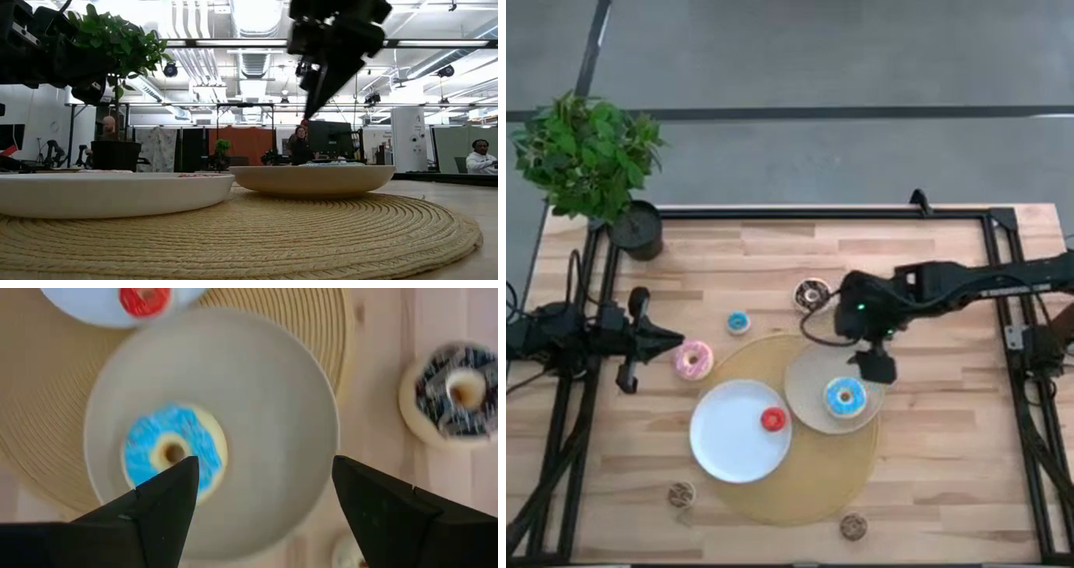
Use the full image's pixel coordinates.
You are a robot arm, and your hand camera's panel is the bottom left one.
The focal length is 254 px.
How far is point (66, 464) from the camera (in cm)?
23.1
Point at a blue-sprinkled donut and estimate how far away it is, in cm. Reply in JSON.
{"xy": [172, 453], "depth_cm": 20.3}
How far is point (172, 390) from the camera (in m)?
0.22
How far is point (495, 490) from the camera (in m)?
0.20
